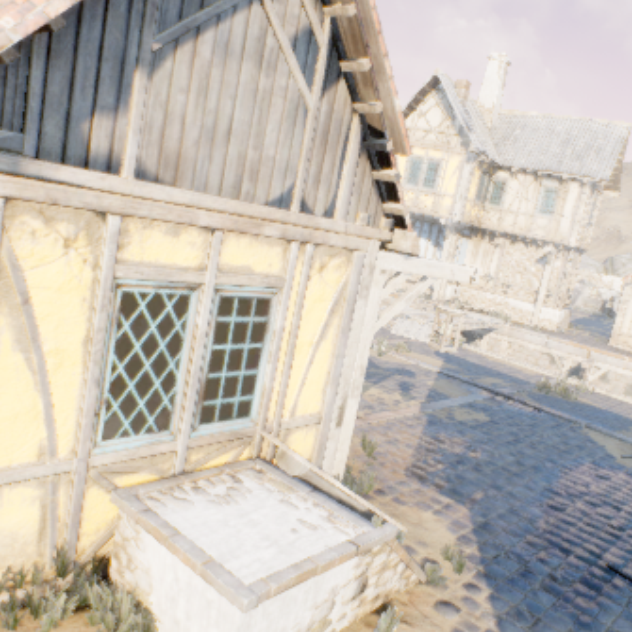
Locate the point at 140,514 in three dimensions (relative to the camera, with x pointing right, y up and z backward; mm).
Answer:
(-1252, -1453, -4550)

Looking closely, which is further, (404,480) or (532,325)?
(532,325)

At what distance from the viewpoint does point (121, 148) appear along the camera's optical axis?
169 inches

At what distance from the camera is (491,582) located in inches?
226

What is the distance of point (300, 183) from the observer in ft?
17.9

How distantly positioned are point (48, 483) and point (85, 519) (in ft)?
1.61

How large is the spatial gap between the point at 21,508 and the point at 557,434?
30.9ft

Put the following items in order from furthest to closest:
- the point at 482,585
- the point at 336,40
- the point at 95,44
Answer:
1. the point at 482,585
2. the point at 336,40
3. the point at 95,44

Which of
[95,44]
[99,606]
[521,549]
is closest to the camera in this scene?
[95,44]

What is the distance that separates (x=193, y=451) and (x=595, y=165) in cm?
2575

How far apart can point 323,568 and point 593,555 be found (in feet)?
13.1

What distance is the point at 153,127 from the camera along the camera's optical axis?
4.41 m

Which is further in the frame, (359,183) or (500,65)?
(500,65)

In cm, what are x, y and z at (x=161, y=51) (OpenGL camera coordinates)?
(-103, 180, -431)

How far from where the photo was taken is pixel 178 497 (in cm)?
494

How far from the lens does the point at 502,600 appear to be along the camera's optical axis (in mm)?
5459

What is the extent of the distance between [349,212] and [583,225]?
80.0 ft

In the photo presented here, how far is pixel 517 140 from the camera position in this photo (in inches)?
1115

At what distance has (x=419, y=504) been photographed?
282 inches

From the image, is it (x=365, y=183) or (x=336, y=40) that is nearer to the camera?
(x=336, y=40)

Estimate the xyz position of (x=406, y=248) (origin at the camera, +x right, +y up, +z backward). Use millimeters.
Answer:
(1005, 726, -6445)

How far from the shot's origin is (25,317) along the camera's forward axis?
409 centimetres

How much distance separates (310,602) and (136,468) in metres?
1.75
